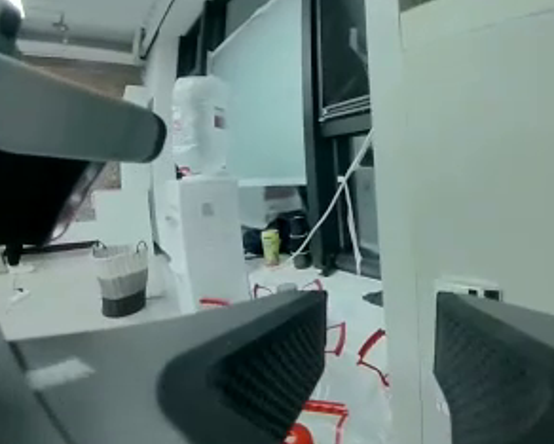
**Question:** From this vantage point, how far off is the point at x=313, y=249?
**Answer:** 4.6 ft

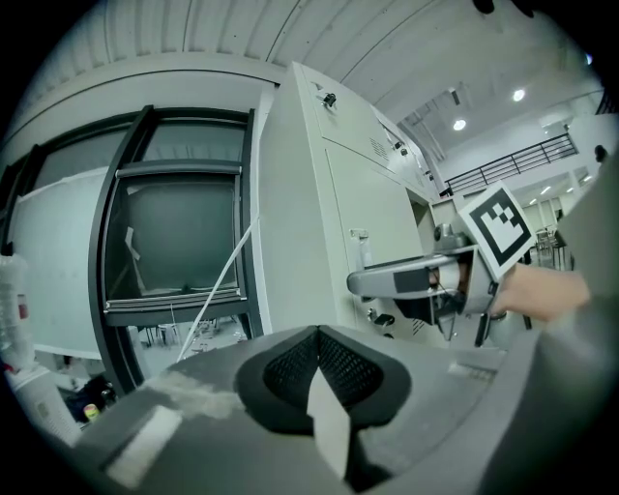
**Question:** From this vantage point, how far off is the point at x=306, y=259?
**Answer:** 0.7 ft

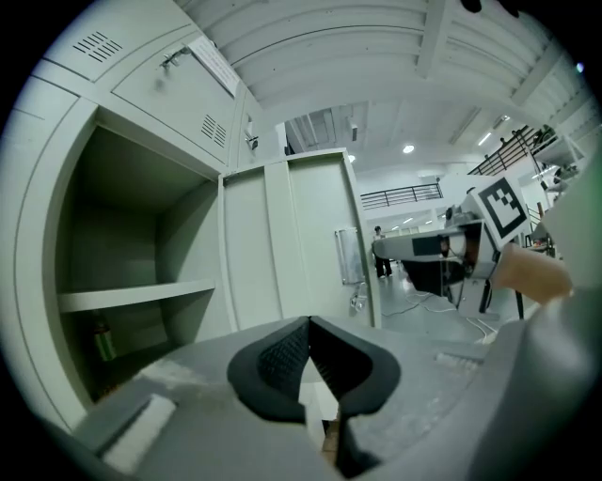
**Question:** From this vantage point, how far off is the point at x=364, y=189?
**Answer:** 17.8 ft

